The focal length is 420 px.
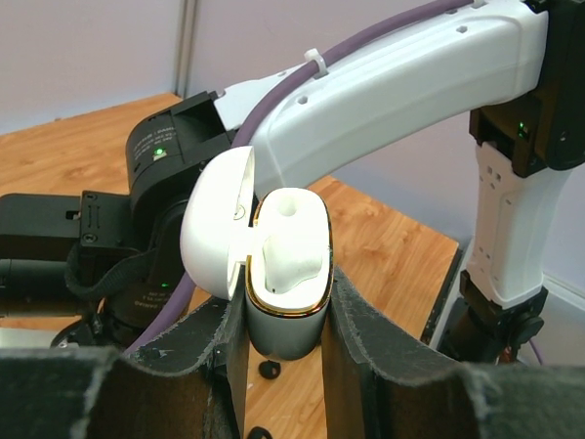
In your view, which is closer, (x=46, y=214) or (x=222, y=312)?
(x=222, y=312)

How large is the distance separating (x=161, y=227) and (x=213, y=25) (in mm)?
808

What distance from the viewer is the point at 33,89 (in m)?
0.703

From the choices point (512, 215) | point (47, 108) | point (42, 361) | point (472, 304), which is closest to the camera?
point (42, 361)

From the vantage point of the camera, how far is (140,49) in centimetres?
85.5

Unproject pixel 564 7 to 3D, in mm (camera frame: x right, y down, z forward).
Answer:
(138, -108, 213)

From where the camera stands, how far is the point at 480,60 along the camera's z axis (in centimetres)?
23.0

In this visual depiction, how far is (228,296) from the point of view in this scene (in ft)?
0.342

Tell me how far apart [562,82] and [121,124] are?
29.13 inches

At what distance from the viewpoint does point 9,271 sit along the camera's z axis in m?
0.216

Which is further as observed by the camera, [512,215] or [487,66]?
[512,215]

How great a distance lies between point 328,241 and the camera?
4.60 inches

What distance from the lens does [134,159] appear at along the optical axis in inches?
8.99

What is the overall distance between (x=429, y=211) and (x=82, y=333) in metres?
0.692

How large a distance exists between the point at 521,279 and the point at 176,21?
2.724 ft

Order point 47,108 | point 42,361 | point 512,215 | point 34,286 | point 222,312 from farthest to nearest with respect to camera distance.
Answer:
point 47,108
point 512,215
point 34,286
point 222,312
point 42,361

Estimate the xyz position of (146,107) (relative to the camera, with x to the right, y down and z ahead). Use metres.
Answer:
(-0.305, -0.234, 0.880)

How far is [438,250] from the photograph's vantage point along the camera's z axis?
733mm

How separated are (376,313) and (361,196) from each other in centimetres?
72.7

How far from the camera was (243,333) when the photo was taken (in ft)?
0.350

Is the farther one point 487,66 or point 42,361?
point 487,66

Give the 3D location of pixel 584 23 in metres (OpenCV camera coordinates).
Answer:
(0.150, -0.100, 0.215)

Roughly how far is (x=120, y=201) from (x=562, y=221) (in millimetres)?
730
